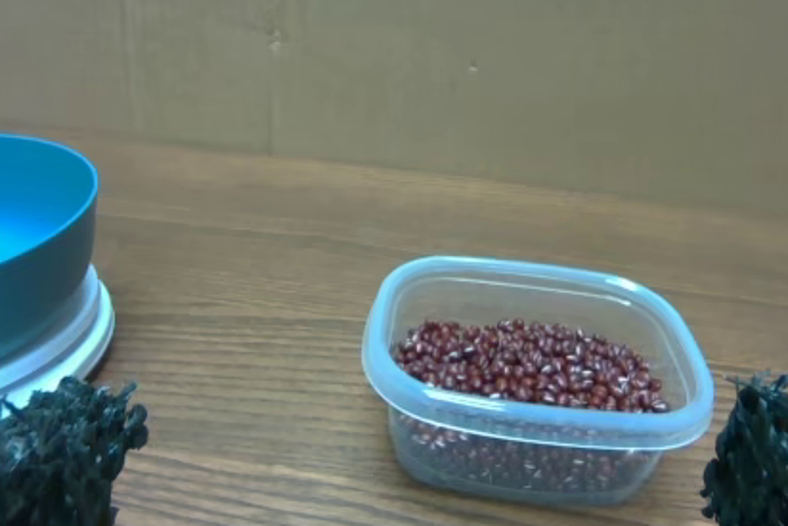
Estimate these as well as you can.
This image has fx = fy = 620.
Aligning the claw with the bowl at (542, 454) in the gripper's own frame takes 0.05 metres right and 0.14 metres down.
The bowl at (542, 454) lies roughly 0.19 metres from the fingertips.
